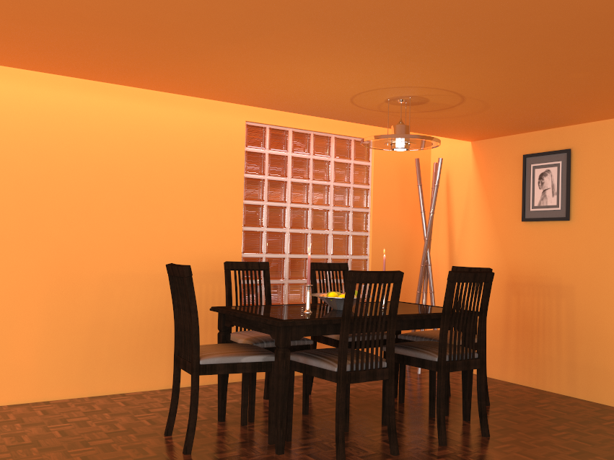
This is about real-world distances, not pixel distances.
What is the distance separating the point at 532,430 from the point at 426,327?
2.45ft

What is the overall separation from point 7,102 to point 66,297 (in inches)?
43.7

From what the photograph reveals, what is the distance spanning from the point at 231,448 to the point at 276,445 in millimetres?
208

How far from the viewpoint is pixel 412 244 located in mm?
5017

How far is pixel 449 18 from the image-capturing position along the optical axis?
7.44ft

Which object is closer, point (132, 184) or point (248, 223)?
point (132, 184)

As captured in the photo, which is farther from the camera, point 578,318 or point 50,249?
point 578,318

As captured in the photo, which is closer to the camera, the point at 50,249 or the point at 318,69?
the point at 318,69

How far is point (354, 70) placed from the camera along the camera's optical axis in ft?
9.70

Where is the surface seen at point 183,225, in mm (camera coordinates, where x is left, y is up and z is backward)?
(768, 29, -3985)

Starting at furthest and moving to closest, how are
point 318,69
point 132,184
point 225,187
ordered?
point 225,187, point 132,184, point 318,69

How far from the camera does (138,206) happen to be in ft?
12.6

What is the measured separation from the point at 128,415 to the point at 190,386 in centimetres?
74

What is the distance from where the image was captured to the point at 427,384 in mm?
4249

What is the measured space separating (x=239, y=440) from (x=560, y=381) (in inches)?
88.3

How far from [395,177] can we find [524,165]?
0.99 meters

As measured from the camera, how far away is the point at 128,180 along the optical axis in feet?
12.5

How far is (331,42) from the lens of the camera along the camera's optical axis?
101 inches

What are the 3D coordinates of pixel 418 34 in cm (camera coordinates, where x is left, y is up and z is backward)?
(-43, 75, -245)

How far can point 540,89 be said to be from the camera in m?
3.22

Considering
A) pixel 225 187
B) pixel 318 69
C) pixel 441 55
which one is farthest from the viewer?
pixel 225 187

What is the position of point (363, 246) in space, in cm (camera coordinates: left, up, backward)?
(-43, -12, -478)

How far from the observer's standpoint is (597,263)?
3.89 metres
